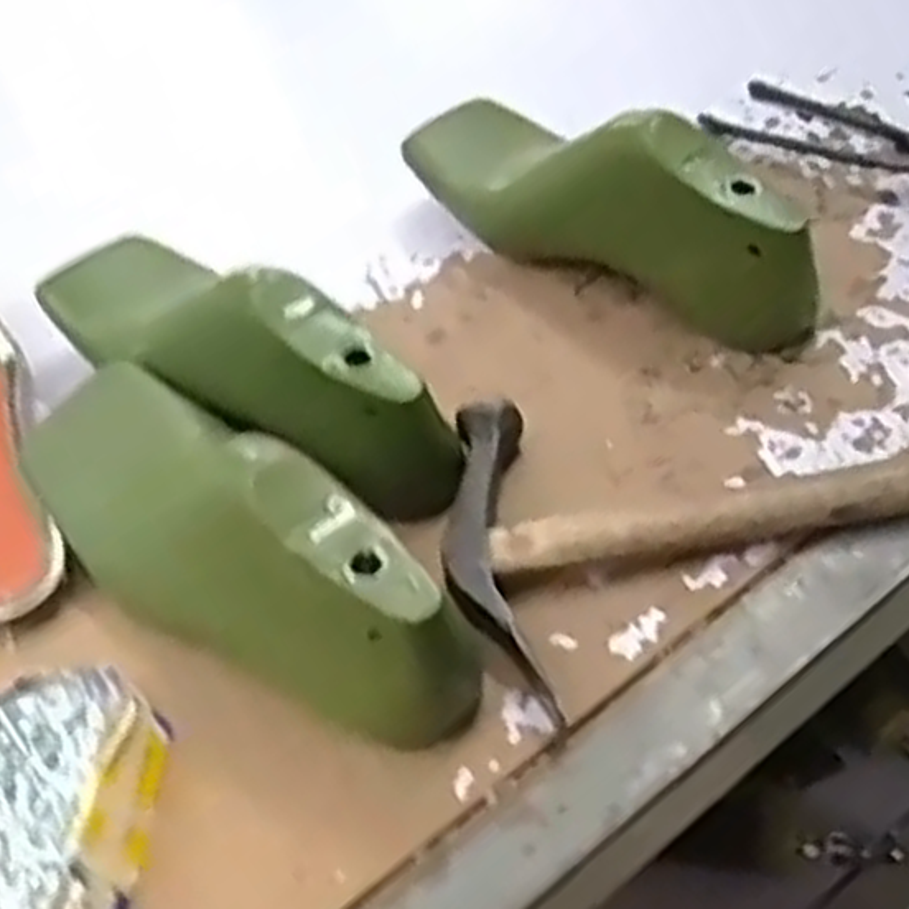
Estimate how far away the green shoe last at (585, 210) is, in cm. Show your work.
Opposite edges: (403, 141), (817, 311)
Physical size ≈ 21.6 cm
Size in the image = √((817 − 403)² + (311 − 141)²) = 448 px
Focal length ≈ 1270 px
Distance from the camera = focal length × physical size / size in the image = 1270 × 21.6 / 448 = 61.2 cm
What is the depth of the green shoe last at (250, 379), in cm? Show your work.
Opposite edges: (41, 281), (454, 498)
Physical size ≈ 20.7 cm
Size in the image = √((454 − 41)² + (498 − 281)²) = 467 px
Distance from the camera = focal length × physical size / size in the image = 1270 × 20.7 / 467 = 56.3 cm
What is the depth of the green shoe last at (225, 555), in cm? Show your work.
Opposite edges: (24, 437), (482, 679)
Physical size ≈ 19.7 cm
Size in the image = √((482 − 24)² + (679 − 437)²) = 518 px
Distance from the camera = focal length × physical size / size in the image = 1270 × 19.7 / 518 = 48.3 cm
